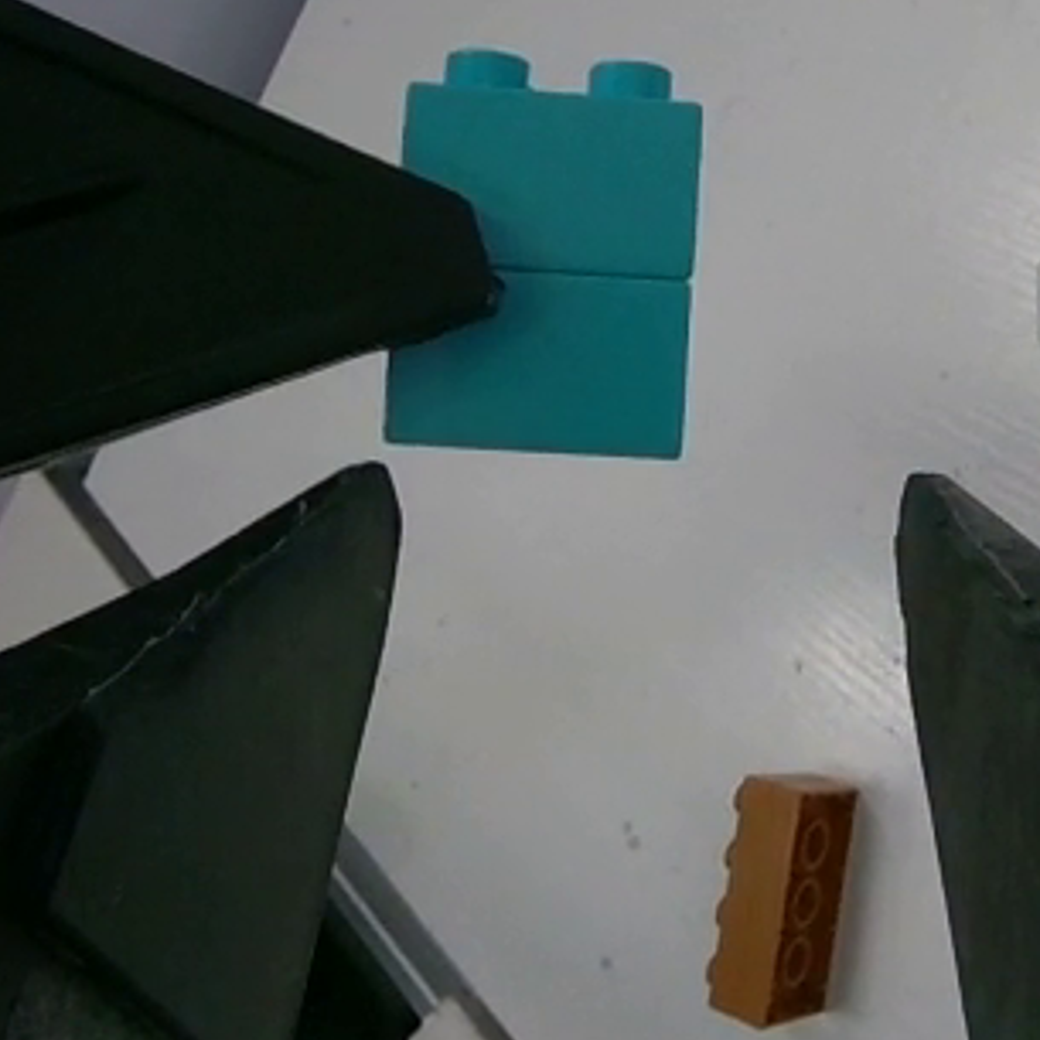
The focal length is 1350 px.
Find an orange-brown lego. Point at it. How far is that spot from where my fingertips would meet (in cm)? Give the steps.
Where the fingertips would meet: pixel (639, 503), depth ≈ 14.9 cm
Orange-brown lego: pixel (785, 857), depth ≈ 36.5 cm
Forward = object depth − fingertip depth = 36.5 − 14.9 = 21.6 cm
Right of the fingertips ≈ 3.2 cm
Down from the fingertips ≈ 12.4 cm
Distance = √(forward² + right² + down²) = √(21.6² + 3.2² + 12.4²) = 25.1 cm
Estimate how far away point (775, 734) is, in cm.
41.0
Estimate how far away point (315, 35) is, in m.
0.65
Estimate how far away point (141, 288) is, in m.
0.13
